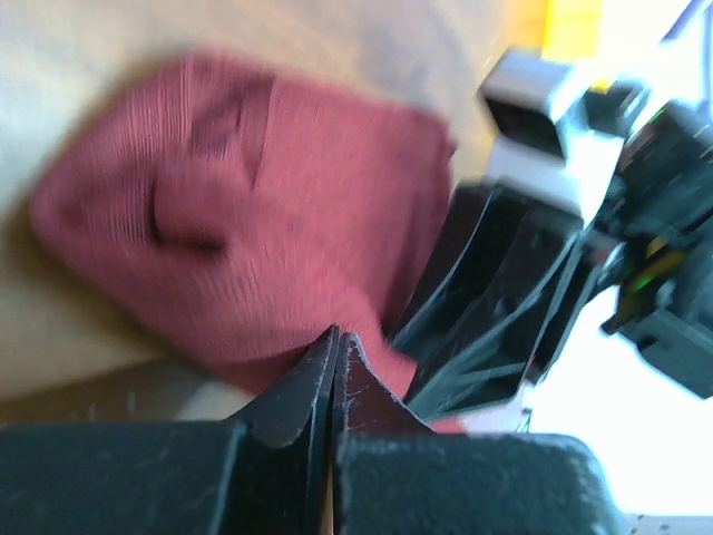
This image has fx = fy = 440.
Q: Depth to the surface at (x=466, y=132), please. No need to be exact.
A: Estimated at 312 mm.
Q: What is the distance between the surface at (x=363, y=146) and the surface at (x=101, y=123), measured point to point? No need to be exact.
A: 112 mm
Q: Hey, which is nearer the camera, the surface at (x=266, y=162) or the surface at (x=101, y=123)?
A: Pretty sure it's the surface at (x=101, y=123).
Q: Which would the camera see as farther away: the surface at (x=363, y=146) or the surface at (x=130, y=372)?
A: The surface at (x=363, y=146) is the more distant one.
Q: What's the distance from my viewpoint to the surface at (x=110, y=350)? No need to be exact.
A: It's roughly 109 mm from the lens.
Q: Not the pixel distance, the real one: how far is the surface at (x=110, y=350) from the surface at (x=260, y=107)? No need to be exact.
A: Just about 84 mm.
